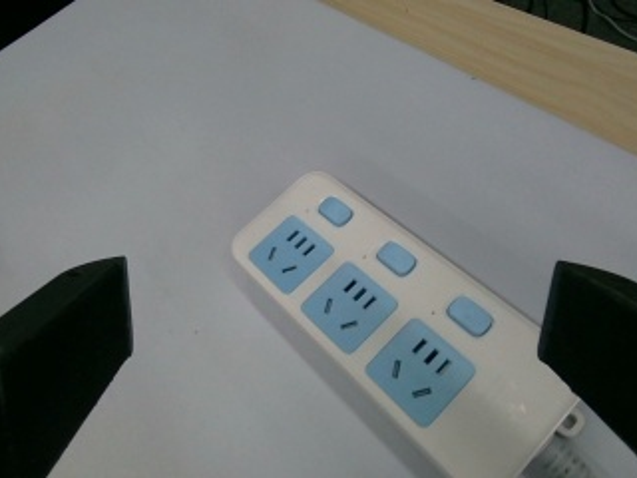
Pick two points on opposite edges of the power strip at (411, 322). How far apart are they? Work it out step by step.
True size ≈ 16.4 cm
Endpoints: (281, 195), (540, 448)
Size in pixels = √((540 - 281)² + (448 - 195)²) = 362 px
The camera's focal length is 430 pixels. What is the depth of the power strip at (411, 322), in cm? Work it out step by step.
Distance from the camera = focal length × true size / size in pixels = 430 × 16.4 / 362 = 19.5 cm
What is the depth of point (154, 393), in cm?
23.4
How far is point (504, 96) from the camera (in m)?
0.28
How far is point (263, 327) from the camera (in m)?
0.24
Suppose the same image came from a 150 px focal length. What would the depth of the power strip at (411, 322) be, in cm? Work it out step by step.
Distance from the camera = focal length × true size / size in pixels = 150 × 16.4 / 362 = 6.8 cm
